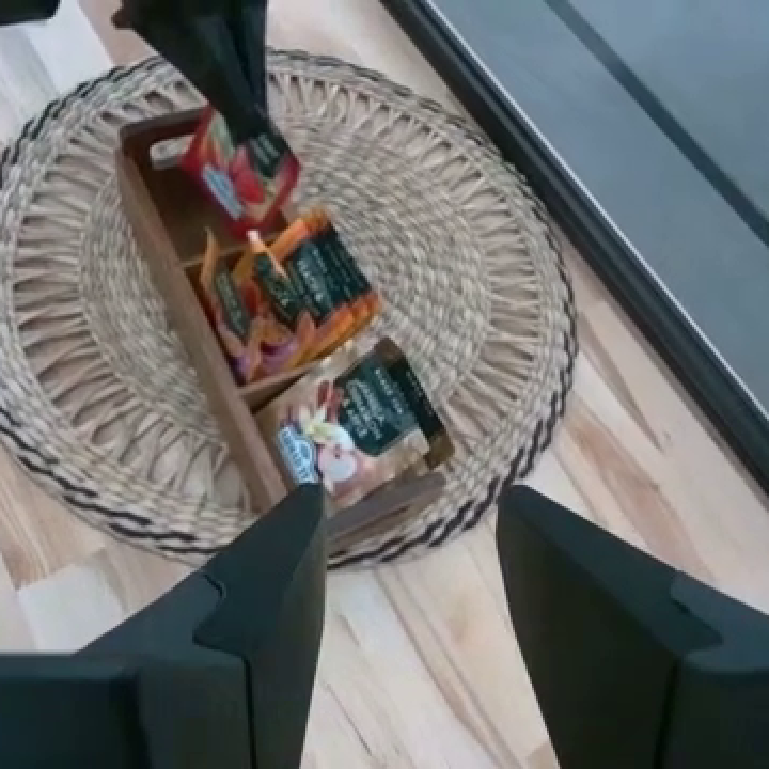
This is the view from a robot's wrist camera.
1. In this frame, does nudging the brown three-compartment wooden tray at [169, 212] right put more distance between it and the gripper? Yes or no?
no
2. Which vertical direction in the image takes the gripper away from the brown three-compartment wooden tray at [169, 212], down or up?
down
